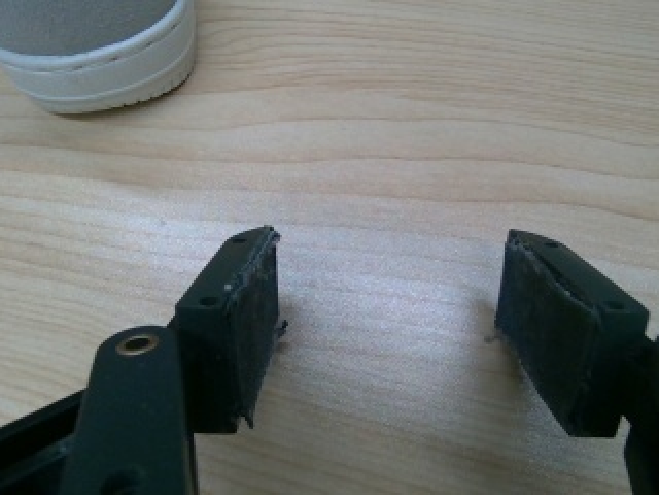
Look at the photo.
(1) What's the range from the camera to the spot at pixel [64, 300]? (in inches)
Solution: ~4.5 inches.
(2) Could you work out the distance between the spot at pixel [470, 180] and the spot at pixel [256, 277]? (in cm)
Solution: ~7.6 centimetres.
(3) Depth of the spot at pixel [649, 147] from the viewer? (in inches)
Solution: ~5.2 inches.
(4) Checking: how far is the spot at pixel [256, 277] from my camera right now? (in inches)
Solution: ~3.1 inches.
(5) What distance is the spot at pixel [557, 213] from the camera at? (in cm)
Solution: ~12.1 centimetres.
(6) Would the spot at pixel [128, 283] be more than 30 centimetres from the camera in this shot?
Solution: No.
